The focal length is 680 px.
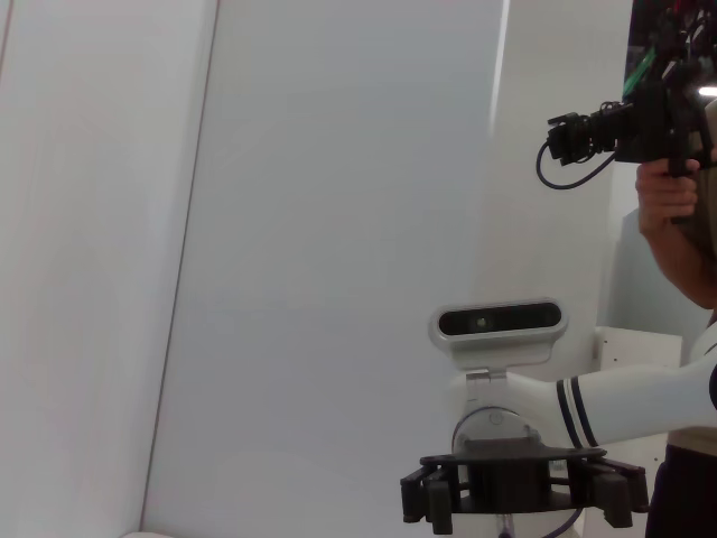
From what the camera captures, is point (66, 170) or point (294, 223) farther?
point (294, 223)

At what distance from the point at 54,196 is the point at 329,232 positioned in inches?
13.13

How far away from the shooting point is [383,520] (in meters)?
0.806

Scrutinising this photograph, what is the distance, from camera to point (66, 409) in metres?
0.683

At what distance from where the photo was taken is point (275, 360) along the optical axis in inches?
33.34

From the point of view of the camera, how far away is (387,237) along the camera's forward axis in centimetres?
84.4

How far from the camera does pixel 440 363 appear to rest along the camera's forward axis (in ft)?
2.678

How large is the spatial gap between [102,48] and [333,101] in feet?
0.971

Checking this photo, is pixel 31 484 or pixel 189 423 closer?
pixel 31 484

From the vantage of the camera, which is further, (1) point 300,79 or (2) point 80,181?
(1) point 300,79

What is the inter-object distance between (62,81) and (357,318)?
1.359ft

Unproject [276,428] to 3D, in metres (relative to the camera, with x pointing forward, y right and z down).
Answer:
(0.838, -0.092, 0.192)

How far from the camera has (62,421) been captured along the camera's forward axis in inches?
26.75

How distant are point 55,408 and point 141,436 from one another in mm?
186

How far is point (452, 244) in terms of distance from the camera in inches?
32.77

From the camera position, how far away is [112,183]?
2.352 feet

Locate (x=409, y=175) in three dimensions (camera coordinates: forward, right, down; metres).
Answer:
(0.849, 0.073, -0.120)

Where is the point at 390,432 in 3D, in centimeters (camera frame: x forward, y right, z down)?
(81.4, 4.7, 19.1)

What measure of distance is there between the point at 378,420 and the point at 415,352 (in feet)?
0.305

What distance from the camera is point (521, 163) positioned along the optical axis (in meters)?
0.875

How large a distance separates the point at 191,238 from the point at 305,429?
0.283 metres
